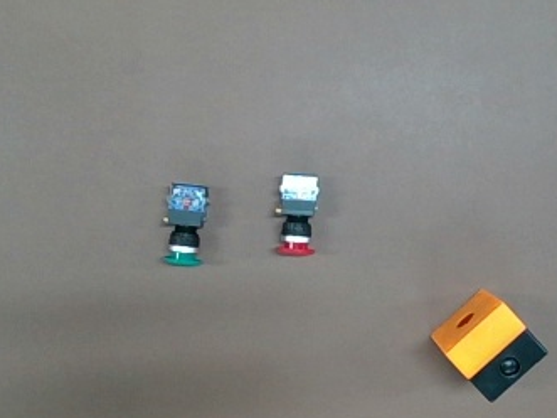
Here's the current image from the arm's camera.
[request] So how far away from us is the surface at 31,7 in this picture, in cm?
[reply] approx. 65.3 cm
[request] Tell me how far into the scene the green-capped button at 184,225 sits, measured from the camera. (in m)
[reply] approx. 0.633 m
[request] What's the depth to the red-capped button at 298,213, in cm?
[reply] approx. 62.9 cm
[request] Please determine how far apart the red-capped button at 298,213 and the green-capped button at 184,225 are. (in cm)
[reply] approx. 11.1 cm
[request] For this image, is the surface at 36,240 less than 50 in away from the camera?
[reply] yes
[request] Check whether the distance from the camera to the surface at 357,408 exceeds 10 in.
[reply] yes
